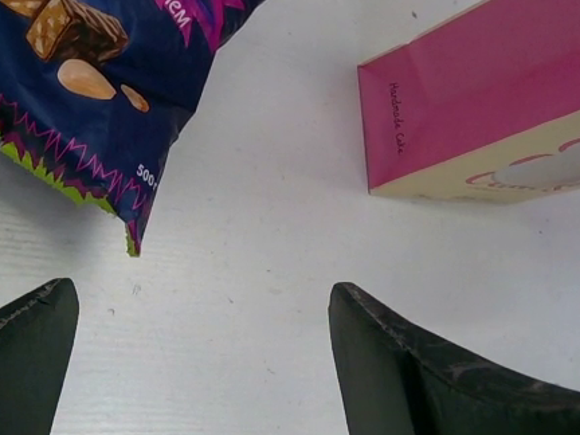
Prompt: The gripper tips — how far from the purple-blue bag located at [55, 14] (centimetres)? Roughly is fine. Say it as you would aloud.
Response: Sixteen centimetres.

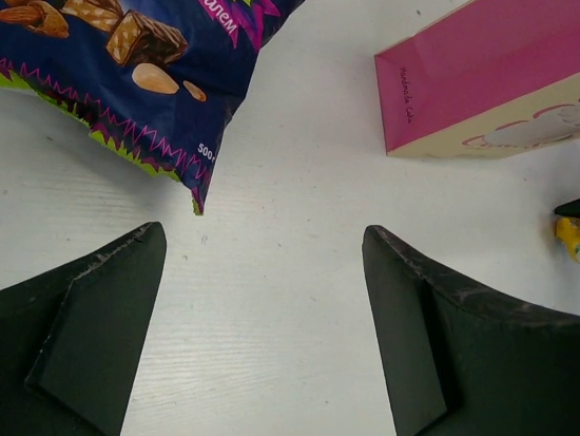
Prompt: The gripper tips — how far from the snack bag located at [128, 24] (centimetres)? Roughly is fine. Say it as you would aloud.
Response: Sixteen centimetres.

